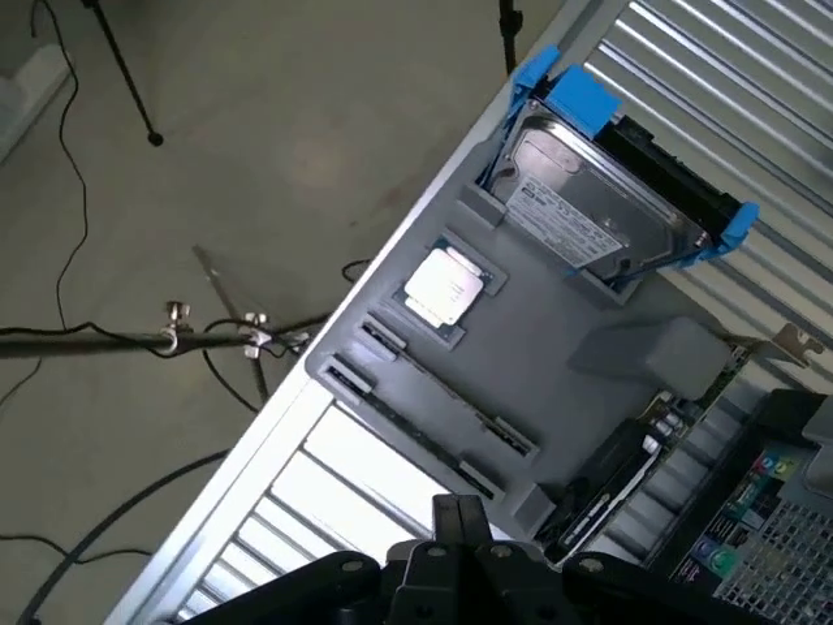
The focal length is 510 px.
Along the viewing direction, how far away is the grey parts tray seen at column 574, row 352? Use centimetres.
around 35.4 cm
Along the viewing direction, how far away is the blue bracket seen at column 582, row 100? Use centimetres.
around 20.7 cm
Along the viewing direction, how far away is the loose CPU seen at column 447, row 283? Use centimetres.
around 34.3 cm
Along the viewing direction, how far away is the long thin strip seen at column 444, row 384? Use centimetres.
around 35.1 cm
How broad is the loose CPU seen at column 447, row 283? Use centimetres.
around 4.3 cm
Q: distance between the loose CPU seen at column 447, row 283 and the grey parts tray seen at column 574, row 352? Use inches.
around 4.0 in
